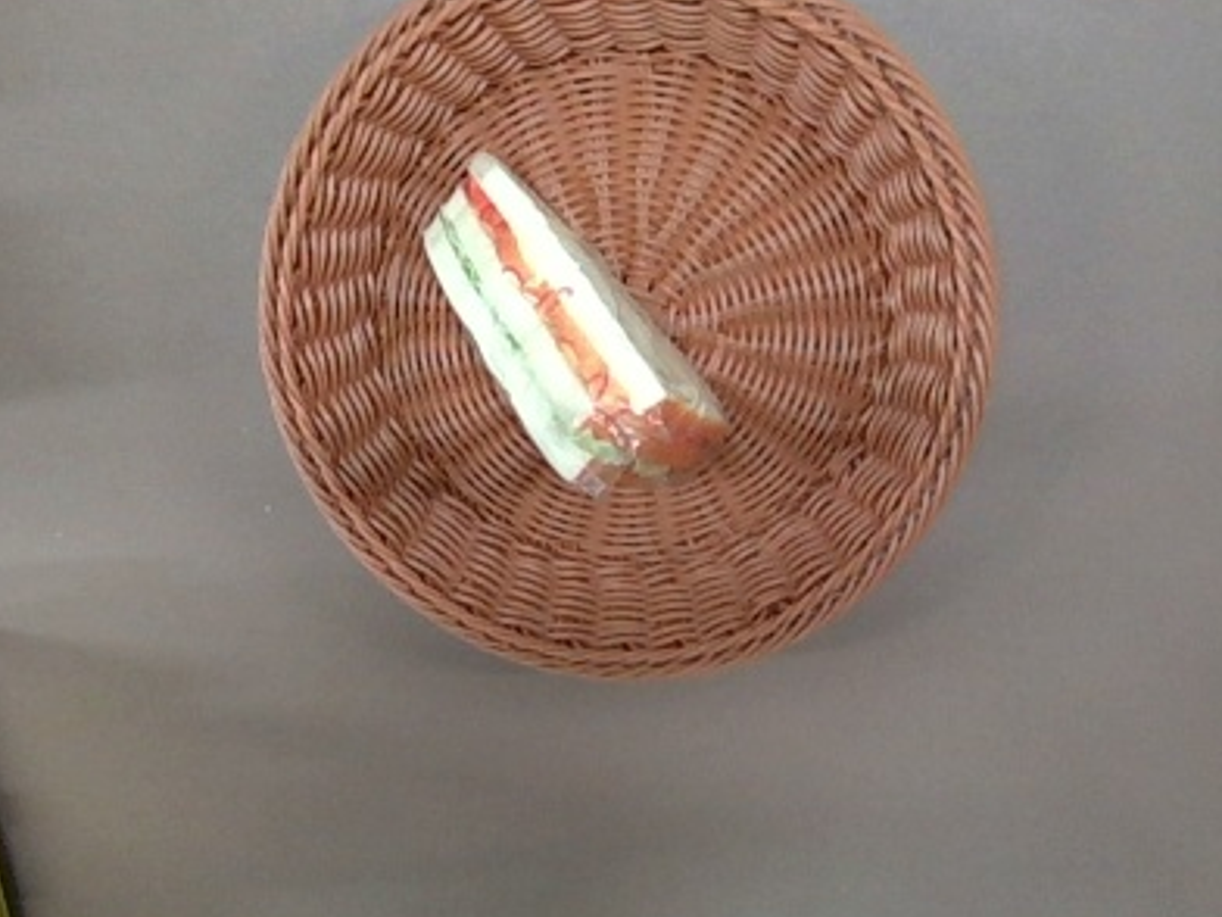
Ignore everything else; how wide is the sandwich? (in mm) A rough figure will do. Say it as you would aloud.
Fifty-eight millimetres.
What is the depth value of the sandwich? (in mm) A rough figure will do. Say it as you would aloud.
Four hundred thirty-three millimetres.
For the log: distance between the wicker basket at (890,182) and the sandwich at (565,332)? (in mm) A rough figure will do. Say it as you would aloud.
One hundred fifty-one millimetres.
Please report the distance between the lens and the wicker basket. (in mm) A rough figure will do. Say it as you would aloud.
Four hundred seventy-nine millimetres.
